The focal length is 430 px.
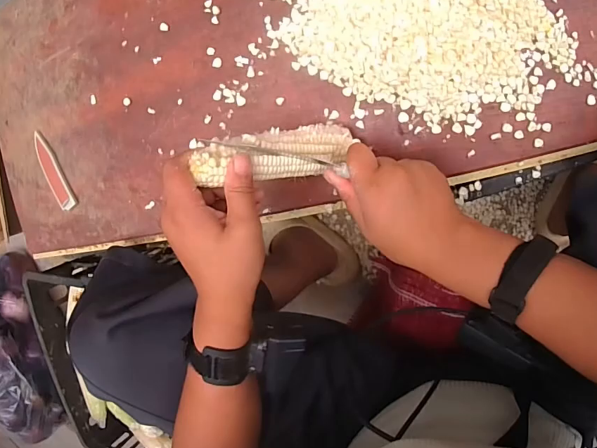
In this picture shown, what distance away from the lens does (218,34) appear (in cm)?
41.2

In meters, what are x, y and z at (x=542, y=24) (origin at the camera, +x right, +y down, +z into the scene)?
(0.232, -0.176, 0.322)

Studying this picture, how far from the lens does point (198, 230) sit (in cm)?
29.7

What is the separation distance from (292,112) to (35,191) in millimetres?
415

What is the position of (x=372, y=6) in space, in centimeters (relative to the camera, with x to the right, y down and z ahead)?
(7.0, -19.6, 35.2)

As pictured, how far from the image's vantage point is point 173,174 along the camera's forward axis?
0.30m

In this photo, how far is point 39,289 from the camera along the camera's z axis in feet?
2.27

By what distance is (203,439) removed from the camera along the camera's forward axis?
1.113 feet

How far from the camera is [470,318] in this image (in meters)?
0.33

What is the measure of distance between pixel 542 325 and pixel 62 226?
59.1cm

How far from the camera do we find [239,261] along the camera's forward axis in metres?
0.30

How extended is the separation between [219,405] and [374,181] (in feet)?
0.73

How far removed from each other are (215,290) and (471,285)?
19.1 centimetres

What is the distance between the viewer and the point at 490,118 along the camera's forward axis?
1.207ft

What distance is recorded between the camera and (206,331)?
0.33m

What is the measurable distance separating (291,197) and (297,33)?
0.17 meters

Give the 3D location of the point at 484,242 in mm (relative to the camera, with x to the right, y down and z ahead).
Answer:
(145, 18, 316)

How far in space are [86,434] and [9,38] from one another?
809 millimetres
